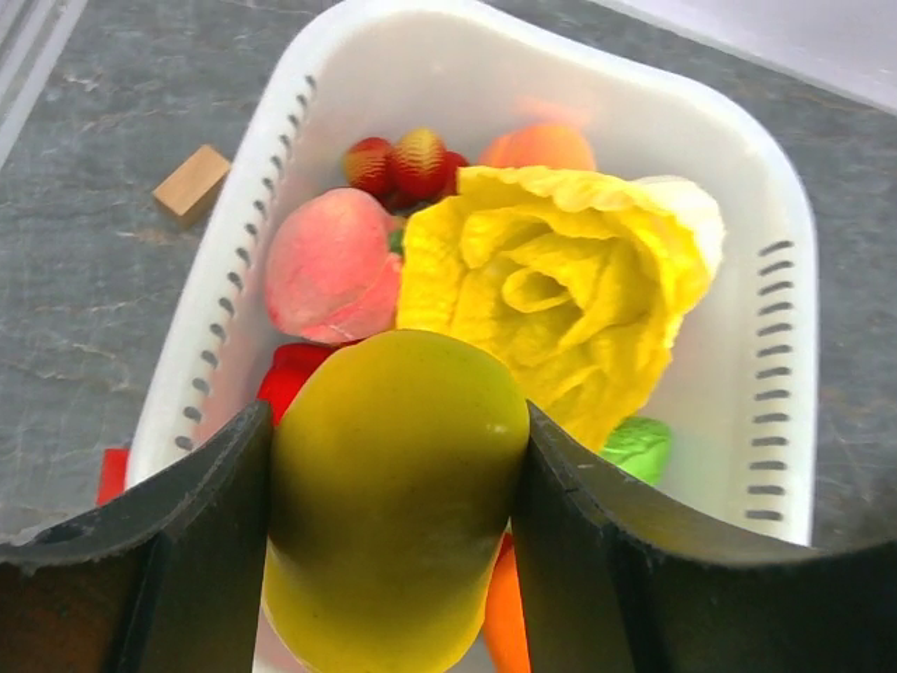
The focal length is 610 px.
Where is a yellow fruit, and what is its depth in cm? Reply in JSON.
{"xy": [401, 433], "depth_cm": 11.4}
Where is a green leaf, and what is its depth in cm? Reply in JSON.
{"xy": [637, 452], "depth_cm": 31.1}
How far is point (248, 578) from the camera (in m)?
0.112
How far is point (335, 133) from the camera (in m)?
0.353
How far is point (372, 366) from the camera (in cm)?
12.2
